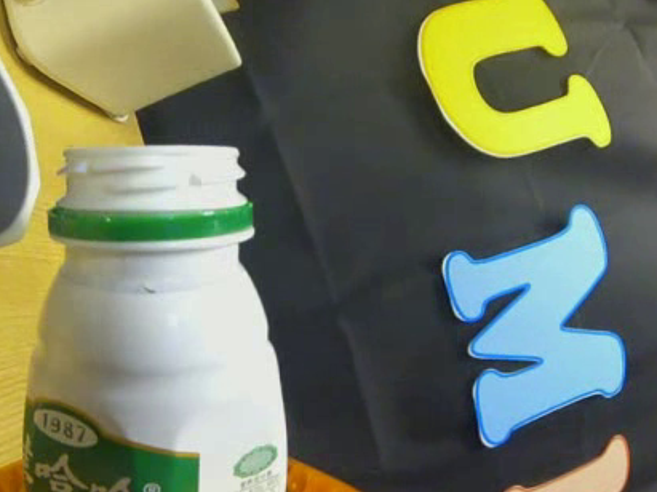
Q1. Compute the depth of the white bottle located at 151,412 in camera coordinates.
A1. 3.1 inches.

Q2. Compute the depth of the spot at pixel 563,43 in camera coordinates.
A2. 31.7 inches.

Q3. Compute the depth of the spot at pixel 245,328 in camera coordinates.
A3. 3.7 inches.

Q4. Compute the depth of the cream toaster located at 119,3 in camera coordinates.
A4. 13.3 inches.

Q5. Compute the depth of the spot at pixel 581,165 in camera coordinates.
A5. 31.2 inches.

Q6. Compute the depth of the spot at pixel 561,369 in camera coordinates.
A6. 30.6 inches.

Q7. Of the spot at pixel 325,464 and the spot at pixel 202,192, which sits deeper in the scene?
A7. The spot at pixel 325,464.

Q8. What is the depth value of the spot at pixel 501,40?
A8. 31.3 inches.

